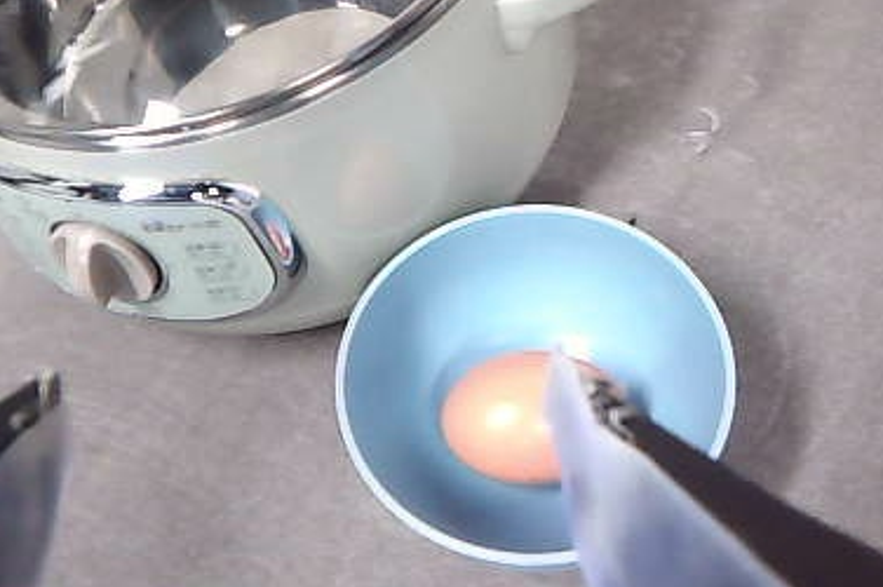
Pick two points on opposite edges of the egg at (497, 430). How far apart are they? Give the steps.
Actual size: about 3.9 cm
Edges: (493, 358), (501, 479)
Apparent size = sqrt((501 - 493)^2 + (479 - 358)^2) = 121 px
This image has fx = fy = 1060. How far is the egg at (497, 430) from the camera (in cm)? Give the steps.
Distance from the camera = focal length * actual size / apparent size = 1060 * 3.9 / 121 = 34.2 cm
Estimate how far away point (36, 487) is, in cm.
11.5
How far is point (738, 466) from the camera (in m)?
0.346
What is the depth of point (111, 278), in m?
0.355
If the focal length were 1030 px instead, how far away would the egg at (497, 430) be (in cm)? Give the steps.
Distance from the camera = focal length * actual size / apparent size = 1030 * 3.9 / 121 = 33.2 cm
